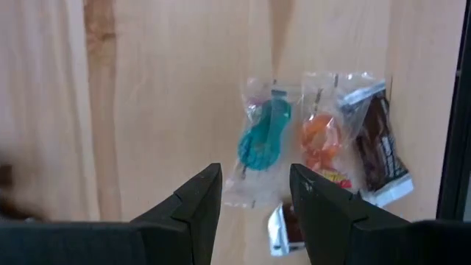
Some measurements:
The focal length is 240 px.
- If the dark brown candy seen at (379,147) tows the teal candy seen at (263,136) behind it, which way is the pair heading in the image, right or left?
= right
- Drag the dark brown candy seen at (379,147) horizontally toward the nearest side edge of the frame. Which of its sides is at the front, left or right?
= right
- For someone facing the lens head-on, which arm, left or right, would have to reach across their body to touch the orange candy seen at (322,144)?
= right
